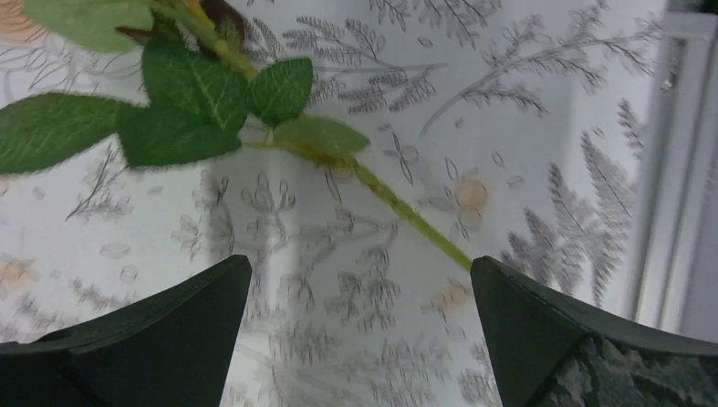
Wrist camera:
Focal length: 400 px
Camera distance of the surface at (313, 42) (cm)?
15.5 centimetres
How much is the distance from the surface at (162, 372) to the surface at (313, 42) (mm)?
124 millimetres
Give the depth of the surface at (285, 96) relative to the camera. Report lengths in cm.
15.5 centimetres
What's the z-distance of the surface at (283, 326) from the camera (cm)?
17.1 centimetres
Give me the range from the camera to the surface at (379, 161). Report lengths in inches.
6.4 inches
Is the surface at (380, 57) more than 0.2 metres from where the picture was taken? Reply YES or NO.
NO
